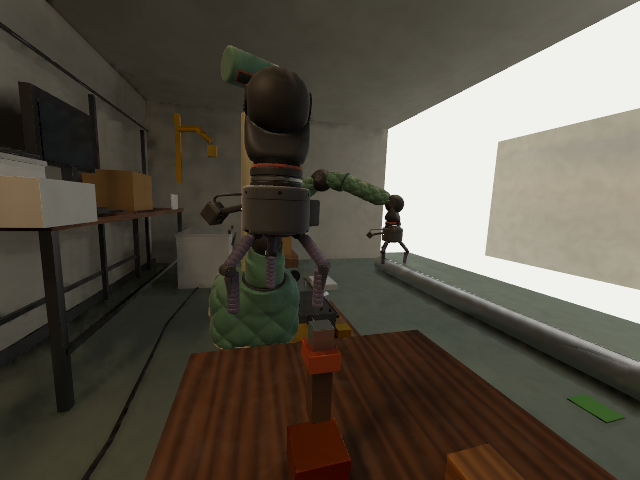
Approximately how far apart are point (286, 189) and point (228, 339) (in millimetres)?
849

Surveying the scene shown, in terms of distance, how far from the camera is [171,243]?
5583 mm

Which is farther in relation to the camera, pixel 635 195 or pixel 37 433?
pixel 635 195

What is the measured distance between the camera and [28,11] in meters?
2.386

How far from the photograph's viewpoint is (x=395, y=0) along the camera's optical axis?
243.9 cm

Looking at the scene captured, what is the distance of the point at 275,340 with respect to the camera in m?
1.017

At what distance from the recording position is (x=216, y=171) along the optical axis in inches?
221.41

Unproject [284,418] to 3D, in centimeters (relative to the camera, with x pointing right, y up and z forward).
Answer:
(-7.7, -38.9, 58.4)

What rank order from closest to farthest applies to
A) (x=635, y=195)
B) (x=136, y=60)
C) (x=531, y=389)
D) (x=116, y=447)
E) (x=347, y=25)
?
(x=116, y=447)
(x=531, y=389)
(x=347, y=25)
(x=136, y=60)
(x=635, y=195)

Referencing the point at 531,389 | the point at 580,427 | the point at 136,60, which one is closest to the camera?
the point at 580,427

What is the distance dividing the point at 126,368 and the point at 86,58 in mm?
3665

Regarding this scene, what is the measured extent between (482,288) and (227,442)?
497.4 centimetres

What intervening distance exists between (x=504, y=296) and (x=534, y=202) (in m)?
3.761

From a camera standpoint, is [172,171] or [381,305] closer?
[381,305]

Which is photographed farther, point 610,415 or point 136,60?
point 136,60

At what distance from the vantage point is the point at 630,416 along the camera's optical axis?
176.2 centimetres

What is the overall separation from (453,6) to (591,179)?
17.202 ft

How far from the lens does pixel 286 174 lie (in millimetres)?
301

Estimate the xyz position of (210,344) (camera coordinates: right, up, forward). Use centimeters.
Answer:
(-101.1, -96.5, 247.1)

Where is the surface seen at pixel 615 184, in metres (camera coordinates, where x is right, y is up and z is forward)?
(5.587, 1.049, 5.059)

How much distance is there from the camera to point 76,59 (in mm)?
3061

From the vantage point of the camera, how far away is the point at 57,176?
2.747 m

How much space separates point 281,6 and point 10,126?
8.403ft
